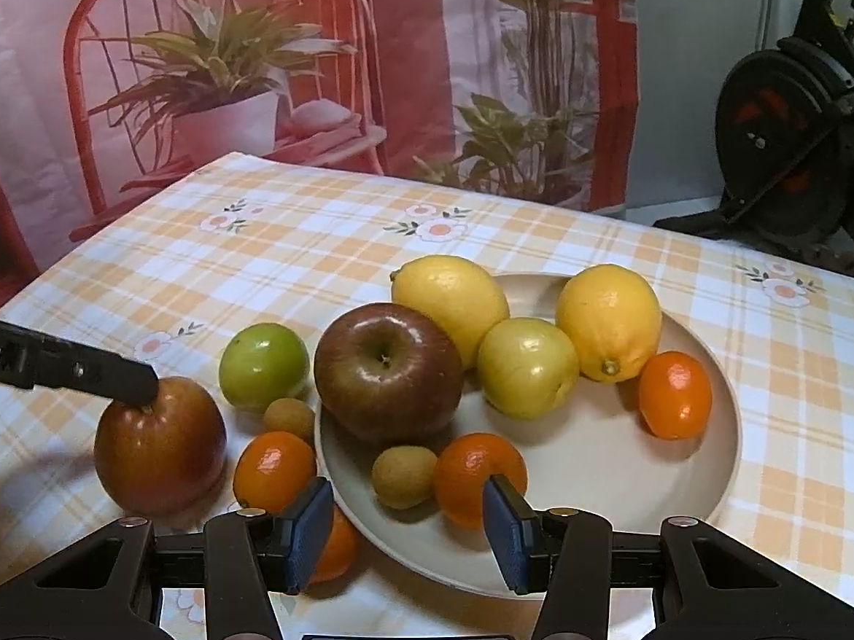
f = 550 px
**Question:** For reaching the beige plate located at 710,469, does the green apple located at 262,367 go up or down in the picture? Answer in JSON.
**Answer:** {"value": "down"}

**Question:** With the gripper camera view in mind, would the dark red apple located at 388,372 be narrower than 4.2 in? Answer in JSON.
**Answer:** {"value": true}

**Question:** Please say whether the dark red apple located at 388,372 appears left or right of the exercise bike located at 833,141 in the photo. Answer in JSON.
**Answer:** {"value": "left"}

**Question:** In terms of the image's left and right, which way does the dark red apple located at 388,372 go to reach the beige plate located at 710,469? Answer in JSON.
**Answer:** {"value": "right"}

